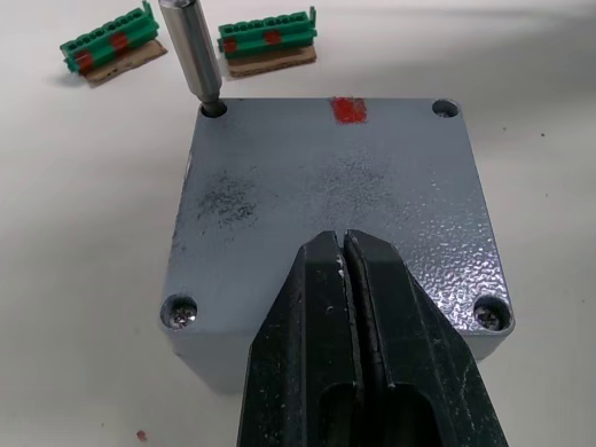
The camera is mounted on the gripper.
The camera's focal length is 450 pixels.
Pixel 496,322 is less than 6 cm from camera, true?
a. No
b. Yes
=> a.
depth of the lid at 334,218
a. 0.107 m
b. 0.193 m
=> a.
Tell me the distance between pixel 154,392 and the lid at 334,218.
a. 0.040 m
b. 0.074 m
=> b.
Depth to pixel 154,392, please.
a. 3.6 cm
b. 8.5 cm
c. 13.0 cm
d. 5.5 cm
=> c.
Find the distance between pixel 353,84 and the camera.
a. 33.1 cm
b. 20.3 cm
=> b.
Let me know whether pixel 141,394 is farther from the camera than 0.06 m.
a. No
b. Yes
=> b.
